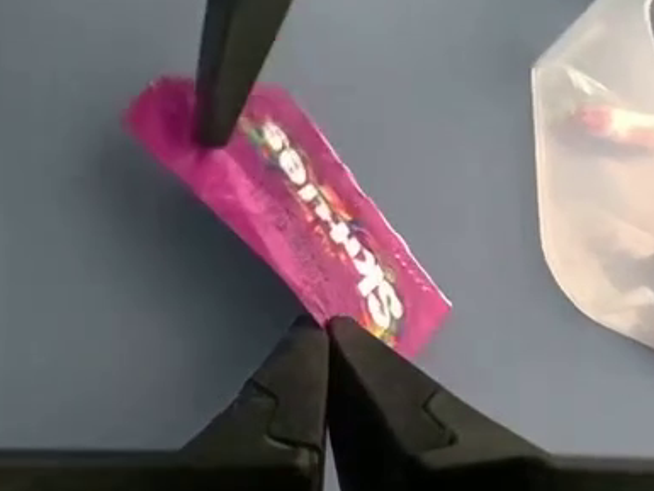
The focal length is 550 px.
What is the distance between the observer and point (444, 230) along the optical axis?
16.3cm

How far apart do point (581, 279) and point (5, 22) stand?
7.00 inches

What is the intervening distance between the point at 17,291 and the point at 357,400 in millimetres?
67

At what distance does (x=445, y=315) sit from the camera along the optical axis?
0.148 m

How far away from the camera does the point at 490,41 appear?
8.52 inches

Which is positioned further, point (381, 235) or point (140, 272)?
point (381, 235)

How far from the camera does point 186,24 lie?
146 millimetres

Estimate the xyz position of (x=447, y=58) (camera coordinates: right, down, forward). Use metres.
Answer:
(0.042, -0.066, 0.198)

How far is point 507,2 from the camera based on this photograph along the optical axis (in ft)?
0.774

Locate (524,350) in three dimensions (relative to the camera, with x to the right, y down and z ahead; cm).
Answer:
(5.4, 2.9, 15.9)

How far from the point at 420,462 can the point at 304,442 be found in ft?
0.041

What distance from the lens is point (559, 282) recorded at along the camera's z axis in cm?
17.9

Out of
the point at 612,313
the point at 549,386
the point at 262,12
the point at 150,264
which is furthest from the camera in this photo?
the point at 612,313

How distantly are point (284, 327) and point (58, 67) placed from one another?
0.079 meters

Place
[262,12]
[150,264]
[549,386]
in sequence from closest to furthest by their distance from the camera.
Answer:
[262,12] → [150,264] → [549,386]

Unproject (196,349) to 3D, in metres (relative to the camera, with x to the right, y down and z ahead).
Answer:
(-0.027, 0.022, 0.113)

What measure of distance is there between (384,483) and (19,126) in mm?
100

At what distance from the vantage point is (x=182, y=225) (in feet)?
0.402

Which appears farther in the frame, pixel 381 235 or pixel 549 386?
pixel 549 386

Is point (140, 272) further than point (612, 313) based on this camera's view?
No

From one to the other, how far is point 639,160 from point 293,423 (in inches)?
6.56

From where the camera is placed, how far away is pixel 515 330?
16.1cm

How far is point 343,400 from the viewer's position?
0.087 meters
